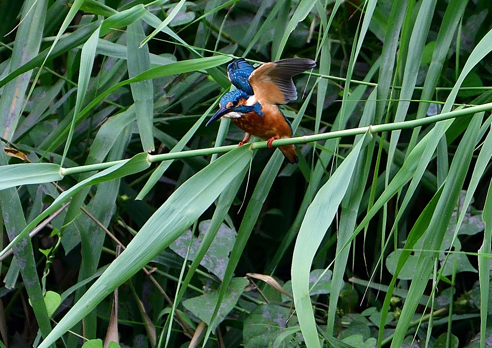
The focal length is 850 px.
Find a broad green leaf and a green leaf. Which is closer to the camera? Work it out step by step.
Broad green leaf: pixel (147, 76), depth ≈ 106.7 cm
Green leaf: pixel (142, 86), depth ≈ 128.4 cm
Comparison: 106.7 < 128.4
Closer to the camera: broad green leaf
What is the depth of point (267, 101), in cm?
132.5
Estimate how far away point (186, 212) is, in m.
1.03
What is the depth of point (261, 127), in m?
1.32
